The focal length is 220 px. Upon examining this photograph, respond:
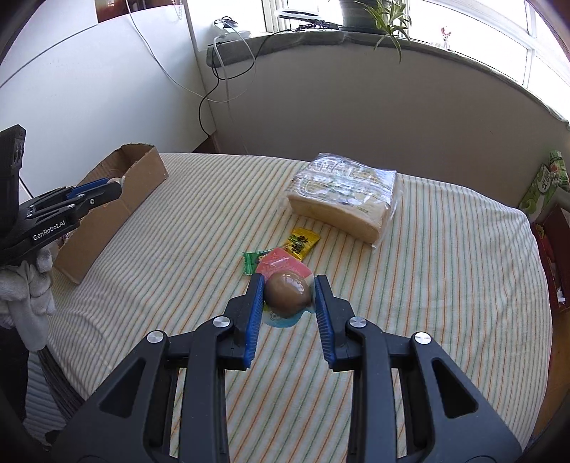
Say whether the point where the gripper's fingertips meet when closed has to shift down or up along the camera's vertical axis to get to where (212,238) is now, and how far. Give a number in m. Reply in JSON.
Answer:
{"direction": "up", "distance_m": 0.021}

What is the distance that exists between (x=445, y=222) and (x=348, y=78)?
438 millimetres

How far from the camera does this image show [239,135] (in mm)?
680

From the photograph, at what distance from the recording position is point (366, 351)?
0.197ft

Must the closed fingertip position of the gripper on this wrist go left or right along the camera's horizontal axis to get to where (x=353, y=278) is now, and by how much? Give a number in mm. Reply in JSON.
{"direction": "right", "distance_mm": 61}

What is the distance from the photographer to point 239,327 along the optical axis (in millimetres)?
74

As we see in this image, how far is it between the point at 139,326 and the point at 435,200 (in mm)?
374

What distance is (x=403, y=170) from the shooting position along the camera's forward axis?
0.579 m

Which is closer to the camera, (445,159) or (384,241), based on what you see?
(384,241)

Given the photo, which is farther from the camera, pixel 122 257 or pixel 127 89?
pixel 127 89

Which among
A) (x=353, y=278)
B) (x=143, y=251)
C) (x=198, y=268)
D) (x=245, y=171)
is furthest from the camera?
(x=245, y=171)

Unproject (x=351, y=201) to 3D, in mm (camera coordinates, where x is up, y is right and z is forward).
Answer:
(22, 62, 201)

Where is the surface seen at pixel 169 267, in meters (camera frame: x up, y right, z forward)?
(-0.049, -0.133, 0.220)

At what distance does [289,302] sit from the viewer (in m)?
0.104

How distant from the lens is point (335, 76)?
45.6 centimetres

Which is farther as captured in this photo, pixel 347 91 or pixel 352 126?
pixel 352 126

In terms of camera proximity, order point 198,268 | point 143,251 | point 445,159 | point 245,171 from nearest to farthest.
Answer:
point 198,268 → point 143,251 → point 245,171 → point 445,159

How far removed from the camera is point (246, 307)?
0.085m

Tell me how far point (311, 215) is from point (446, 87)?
51.4 cm

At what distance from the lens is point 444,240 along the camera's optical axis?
19.6 centimetres

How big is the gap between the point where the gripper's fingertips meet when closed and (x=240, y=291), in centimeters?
8.5

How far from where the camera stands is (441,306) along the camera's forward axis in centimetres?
15.4

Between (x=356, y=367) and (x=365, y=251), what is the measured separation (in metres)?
0.154

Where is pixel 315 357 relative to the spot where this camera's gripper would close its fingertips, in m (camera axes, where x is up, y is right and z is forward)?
(-0.068, 0.022, 0.019)

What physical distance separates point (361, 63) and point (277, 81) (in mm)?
233

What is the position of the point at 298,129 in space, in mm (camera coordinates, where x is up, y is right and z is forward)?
(282, 36, 604)

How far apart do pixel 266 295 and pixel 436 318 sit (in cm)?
15.5
